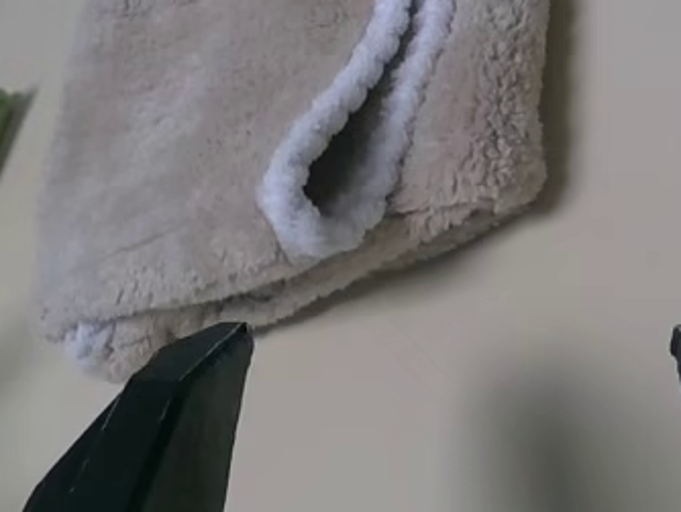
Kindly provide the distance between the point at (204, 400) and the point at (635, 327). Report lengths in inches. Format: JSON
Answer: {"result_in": 3.0}
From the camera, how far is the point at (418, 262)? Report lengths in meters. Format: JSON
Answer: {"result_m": 0.179}
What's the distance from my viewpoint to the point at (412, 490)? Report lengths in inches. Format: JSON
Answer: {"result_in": 6.1}
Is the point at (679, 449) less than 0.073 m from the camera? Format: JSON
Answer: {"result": false}
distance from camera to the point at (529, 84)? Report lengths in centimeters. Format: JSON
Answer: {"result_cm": 15.8}
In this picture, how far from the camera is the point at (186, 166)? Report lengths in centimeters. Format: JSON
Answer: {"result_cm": 19.6}
